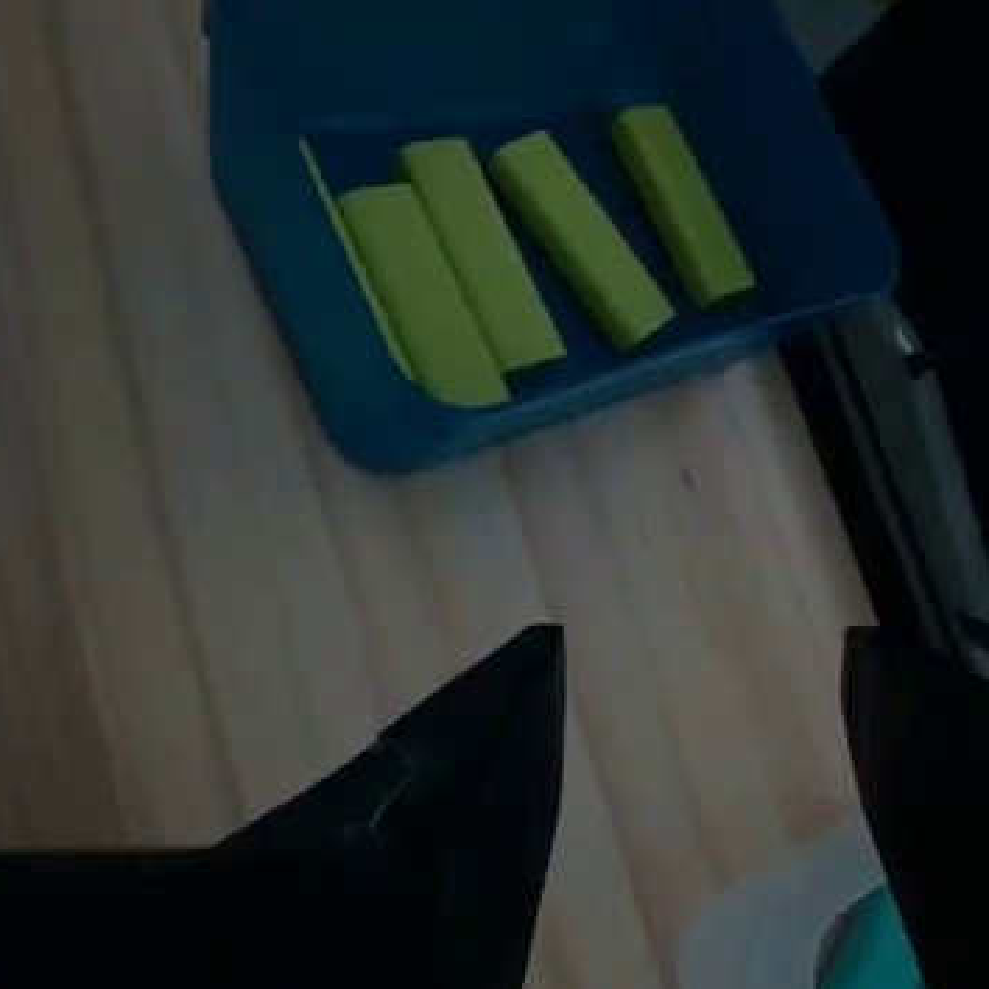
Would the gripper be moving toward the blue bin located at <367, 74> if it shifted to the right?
nope

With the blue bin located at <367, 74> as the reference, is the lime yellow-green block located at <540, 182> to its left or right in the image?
right

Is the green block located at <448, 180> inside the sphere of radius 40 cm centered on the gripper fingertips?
yep

